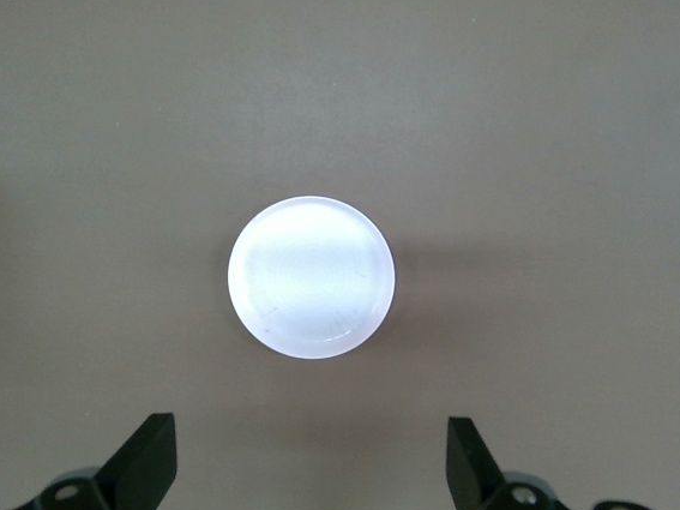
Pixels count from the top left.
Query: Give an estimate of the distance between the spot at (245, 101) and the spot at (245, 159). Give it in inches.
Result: Best guess: 2.4 inches.
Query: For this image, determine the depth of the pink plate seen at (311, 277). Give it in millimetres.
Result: About 533 millimetres.
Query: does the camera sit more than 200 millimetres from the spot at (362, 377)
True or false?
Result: true
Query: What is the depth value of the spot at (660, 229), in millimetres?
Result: The depth is 518 millimetres.
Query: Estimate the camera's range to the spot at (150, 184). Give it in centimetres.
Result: The spot at (150, 184) sits about 51.8 centimetres away.
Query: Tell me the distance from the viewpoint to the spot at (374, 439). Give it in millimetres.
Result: Roughly 562 millimetres from the viewpoint.
